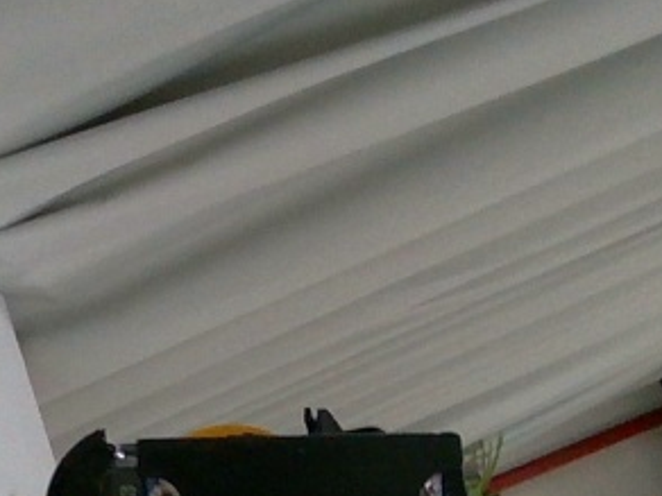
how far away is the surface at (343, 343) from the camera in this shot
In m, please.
around 1.384 metres
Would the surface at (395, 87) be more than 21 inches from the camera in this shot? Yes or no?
yes
